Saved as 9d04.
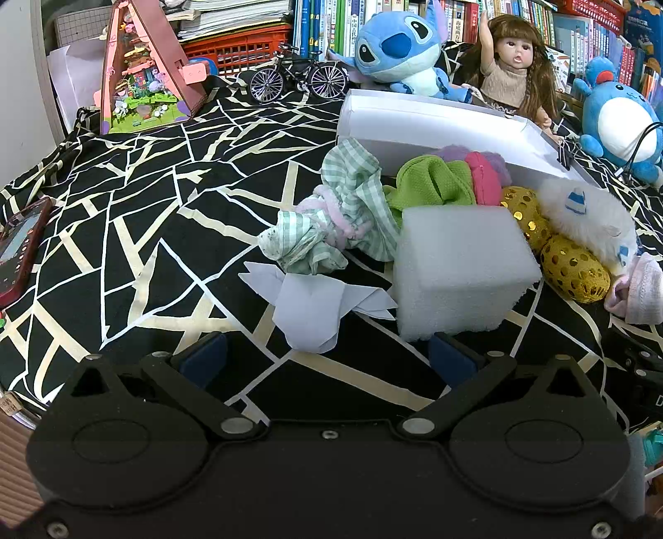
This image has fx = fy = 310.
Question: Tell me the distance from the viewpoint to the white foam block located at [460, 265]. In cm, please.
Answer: approximately 12.1 cm

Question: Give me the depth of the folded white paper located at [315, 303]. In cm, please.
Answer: approximately 13.7 cm

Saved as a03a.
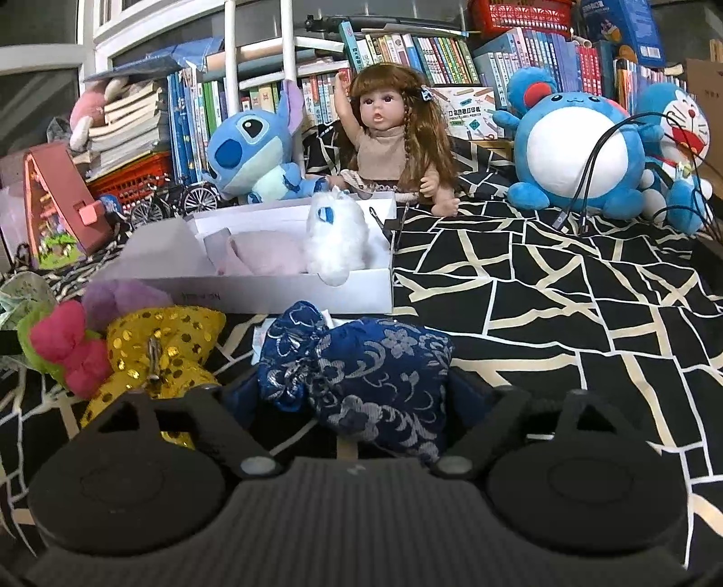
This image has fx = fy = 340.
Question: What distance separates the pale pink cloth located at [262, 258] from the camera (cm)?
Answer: approximately 25.4 cm

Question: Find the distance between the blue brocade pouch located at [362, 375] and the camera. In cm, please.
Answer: approximately 13.8 cm

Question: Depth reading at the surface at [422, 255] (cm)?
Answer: approximately 31.8 cm

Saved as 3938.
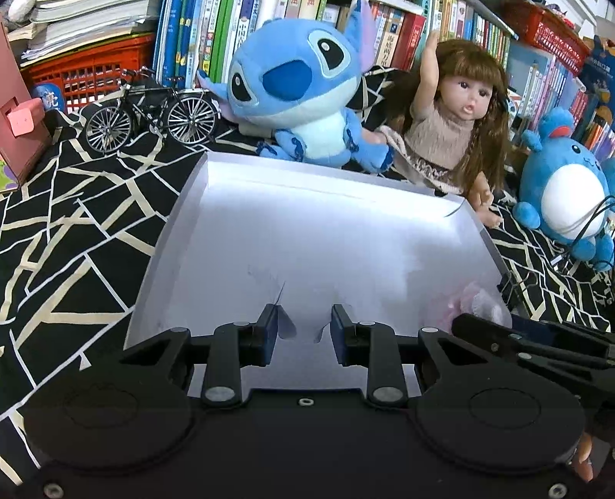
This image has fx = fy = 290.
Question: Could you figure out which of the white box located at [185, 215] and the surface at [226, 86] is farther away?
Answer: the surface at [226, 86]

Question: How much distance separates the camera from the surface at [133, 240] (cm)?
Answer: approximately 20.9 cm

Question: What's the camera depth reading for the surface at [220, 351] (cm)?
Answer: approximately 7.8 cm

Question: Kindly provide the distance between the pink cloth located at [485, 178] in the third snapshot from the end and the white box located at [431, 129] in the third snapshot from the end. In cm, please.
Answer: approximately 26.9 cm

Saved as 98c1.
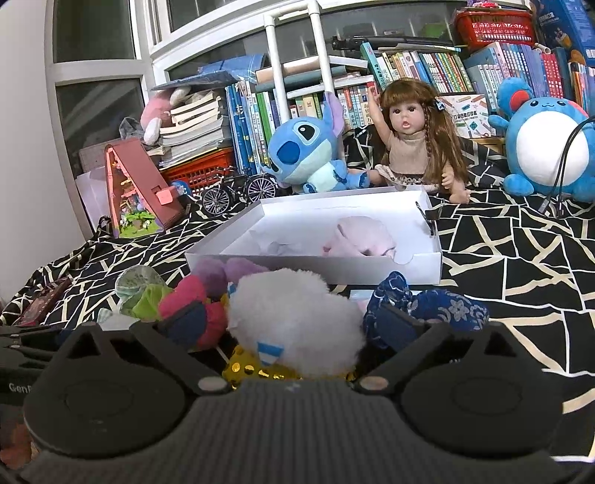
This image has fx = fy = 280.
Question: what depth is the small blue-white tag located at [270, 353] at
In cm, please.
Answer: approximately 13.7 cm

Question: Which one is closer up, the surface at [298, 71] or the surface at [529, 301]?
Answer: the surface at [529, 301]

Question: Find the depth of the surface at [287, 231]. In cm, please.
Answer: approximately 43.1 cm

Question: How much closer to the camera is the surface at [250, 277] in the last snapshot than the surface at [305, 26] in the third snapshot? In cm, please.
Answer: 5.4 cm

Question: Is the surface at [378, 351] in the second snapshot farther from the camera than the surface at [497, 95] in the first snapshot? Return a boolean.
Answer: false

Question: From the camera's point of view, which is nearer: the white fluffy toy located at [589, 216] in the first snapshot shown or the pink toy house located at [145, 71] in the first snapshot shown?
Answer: the white fluffy toy

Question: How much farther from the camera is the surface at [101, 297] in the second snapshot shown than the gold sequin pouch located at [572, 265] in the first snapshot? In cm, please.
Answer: 3.5 cm

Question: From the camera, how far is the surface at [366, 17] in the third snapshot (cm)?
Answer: approximately 26.3 cm

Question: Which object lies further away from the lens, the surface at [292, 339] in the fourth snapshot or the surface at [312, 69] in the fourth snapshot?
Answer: the surface at [312, 69] in the fourth snapshot

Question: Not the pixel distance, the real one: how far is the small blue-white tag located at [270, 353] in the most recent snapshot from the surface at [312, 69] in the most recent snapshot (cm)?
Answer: approximately 62.2 cm

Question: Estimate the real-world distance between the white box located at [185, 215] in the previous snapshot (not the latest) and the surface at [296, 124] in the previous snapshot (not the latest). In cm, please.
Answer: approximately 15.7 cm

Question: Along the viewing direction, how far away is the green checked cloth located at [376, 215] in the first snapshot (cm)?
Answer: approximately 16.0 cm

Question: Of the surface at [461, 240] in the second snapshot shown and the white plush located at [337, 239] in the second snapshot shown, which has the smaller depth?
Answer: the white plush located at [337, 239] in the second snapshot shown

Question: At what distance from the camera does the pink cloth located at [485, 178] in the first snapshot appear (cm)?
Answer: approximately 15.2 cm

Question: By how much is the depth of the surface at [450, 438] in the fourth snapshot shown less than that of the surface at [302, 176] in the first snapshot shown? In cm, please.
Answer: 23.9 cm

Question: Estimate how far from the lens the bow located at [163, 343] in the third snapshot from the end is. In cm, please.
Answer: approximately 17.0 cm

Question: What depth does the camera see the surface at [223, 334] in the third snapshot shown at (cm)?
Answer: approximately 8.9 cm

